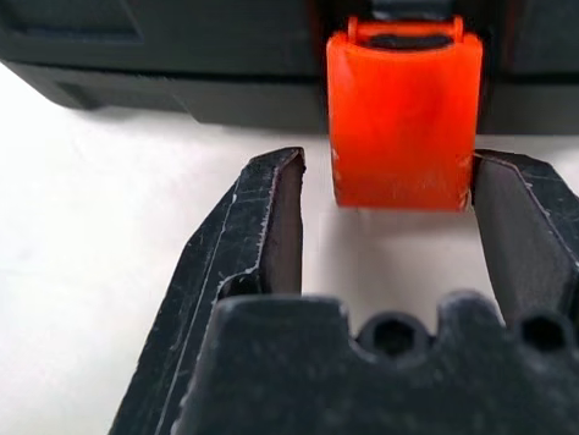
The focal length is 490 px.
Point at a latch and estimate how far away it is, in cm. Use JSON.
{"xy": [404, 117], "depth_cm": 9.2}
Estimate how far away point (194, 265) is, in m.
0.07
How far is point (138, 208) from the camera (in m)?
0.13
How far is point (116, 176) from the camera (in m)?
0.13
